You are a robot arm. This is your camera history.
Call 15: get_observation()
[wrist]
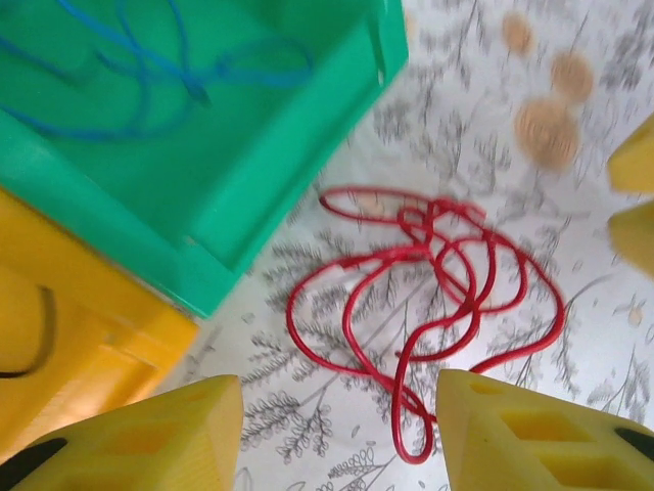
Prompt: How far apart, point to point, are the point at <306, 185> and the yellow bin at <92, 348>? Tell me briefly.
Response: ~73 mm

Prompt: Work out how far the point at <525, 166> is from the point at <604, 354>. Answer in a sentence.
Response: I get 99 mm.

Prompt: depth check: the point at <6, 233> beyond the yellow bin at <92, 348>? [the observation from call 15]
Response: no

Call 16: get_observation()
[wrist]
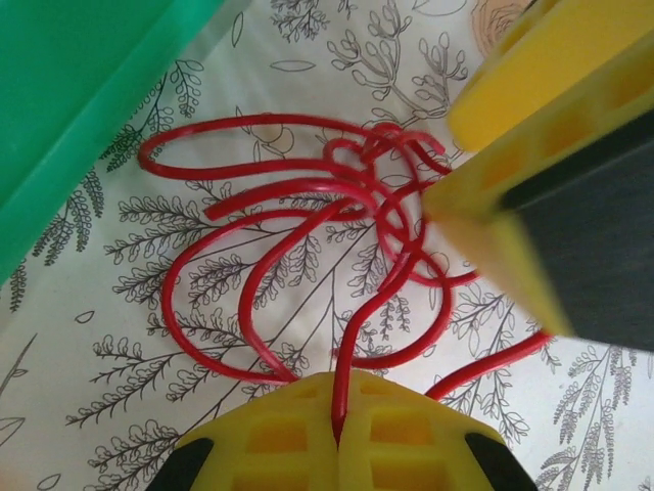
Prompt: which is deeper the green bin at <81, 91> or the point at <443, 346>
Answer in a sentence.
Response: It would be the point at <443, 346>.

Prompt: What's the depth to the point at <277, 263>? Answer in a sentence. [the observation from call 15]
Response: It's 155 mm away.

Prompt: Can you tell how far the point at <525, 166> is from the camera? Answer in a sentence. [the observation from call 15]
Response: It's about 196 mm away.

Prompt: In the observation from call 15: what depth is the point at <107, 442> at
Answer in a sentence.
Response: It's about 65 mm away.

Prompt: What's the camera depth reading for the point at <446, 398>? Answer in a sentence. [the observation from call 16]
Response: I'd say 129 mm.

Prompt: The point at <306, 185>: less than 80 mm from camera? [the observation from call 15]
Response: no

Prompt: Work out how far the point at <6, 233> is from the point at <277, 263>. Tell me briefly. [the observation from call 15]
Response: Approximately 96 mm.

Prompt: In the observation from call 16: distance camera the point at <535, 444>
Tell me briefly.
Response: About 140 mm from the camera.

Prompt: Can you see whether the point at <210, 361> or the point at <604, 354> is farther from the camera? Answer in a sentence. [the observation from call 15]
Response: The point at <604, 354> lies farther out.

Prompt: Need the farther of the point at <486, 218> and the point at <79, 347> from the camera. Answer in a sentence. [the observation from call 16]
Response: The point at <79, 347> is more distant.

